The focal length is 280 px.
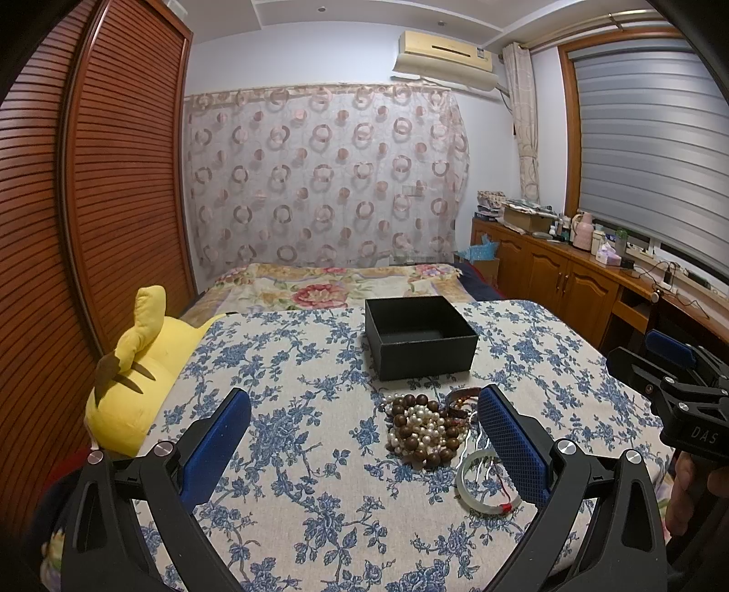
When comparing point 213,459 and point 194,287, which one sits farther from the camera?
point 194,287

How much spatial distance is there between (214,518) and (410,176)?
7.616ft

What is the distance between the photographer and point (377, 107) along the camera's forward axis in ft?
5.84

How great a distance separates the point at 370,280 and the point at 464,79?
1984 millimetres

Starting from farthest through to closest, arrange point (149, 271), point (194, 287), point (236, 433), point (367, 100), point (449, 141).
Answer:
point (449, 141) → point (367, 100) → point (194, 287) → point (149, 271) → point (236, 433)

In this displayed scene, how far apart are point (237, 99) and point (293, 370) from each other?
2.27 meters

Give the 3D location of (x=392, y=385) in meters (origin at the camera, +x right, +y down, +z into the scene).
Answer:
(0.036, 0.094, 0.340)

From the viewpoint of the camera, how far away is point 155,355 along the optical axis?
50.1cm

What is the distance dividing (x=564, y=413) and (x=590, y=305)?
130.0 cm

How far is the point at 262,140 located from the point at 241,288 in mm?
1303

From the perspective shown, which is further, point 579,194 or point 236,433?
point 579,194

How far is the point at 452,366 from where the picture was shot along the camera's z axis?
350 mm

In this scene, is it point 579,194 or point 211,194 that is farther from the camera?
point 211,194

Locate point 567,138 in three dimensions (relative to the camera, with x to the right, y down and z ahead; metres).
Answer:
(1.526, -1.287, 1.389)

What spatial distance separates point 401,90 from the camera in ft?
5.67

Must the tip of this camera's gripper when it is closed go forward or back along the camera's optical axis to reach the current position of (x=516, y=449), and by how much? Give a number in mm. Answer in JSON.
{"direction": "back", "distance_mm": 59}

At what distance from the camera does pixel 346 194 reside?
6.763 ft

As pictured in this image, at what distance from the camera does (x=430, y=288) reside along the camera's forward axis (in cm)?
136.1

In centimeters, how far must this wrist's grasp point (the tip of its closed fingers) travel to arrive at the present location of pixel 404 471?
15.5

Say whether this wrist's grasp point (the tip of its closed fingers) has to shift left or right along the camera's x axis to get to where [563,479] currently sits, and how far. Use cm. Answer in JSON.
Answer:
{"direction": "right", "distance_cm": 5.0}

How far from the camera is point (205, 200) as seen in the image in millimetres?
1862

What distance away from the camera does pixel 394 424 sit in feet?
0.85

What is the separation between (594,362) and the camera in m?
0.35

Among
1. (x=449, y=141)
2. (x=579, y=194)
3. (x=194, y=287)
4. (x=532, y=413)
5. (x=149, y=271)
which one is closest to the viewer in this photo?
(x=532, y=413)

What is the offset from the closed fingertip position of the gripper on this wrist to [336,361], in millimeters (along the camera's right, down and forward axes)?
(-37, 37, 253)

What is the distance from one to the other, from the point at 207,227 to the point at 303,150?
985 mm

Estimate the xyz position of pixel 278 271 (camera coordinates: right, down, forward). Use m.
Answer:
(-0.470, -0.212, 1.478)
